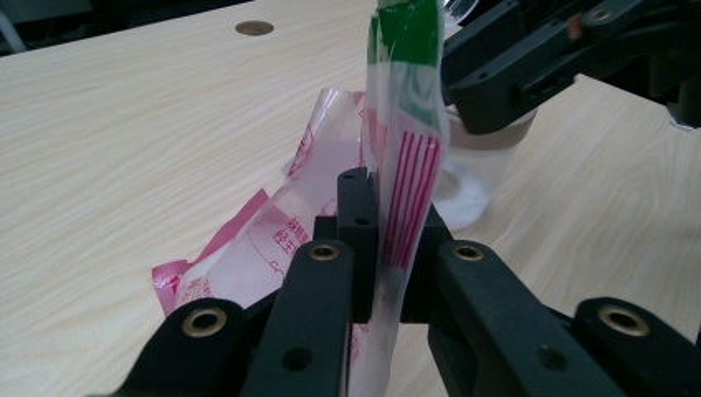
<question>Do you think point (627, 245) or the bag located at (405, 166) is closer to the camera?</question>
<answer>bag located at (405, 166)</answer>
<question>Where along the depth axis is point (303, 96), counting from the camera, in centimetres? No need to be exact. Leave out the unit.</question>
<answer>36</answer>
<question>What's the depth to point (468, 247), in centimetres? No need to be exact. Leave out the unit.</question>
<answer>8</answer>
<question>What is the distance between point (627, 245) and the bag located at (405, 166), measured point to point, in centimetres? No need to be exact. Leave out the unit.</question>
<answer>27</answer>
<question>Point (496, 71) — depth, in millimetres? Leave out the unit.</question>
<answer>115</answer>
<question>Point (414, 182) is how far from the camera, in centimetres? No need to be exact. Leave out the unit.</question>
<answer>7</answer>
